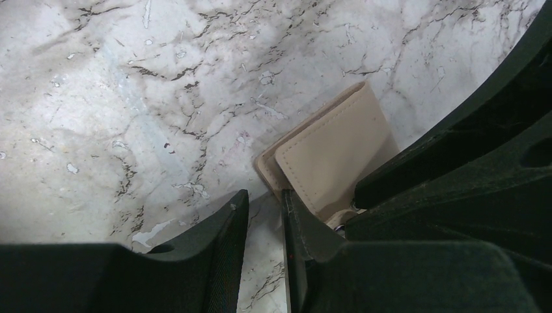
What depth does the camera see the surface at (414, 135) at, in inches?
It's 7.6in away.
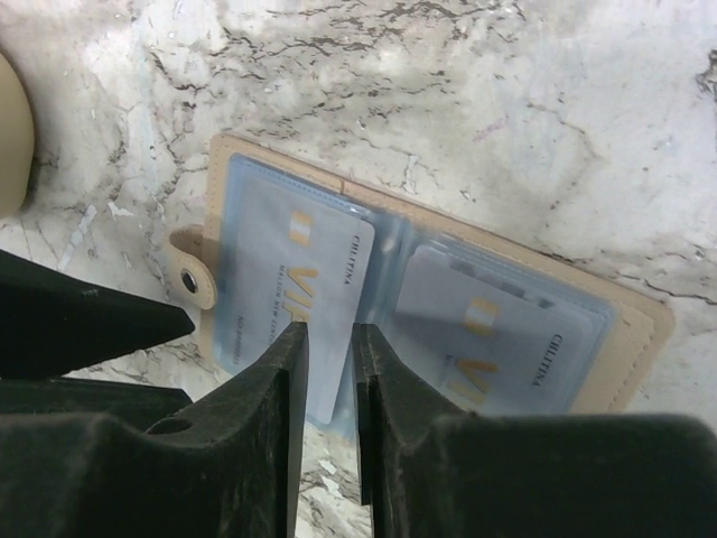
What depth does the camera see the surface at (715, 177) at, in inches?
It's 4.4in away.
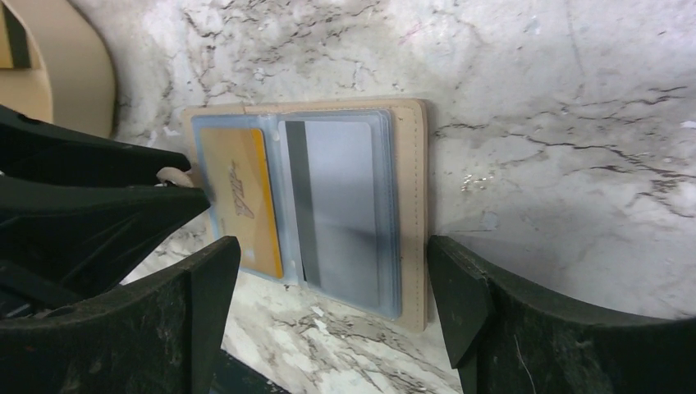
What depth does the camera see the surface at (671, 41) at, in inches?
It's 3.7in away.
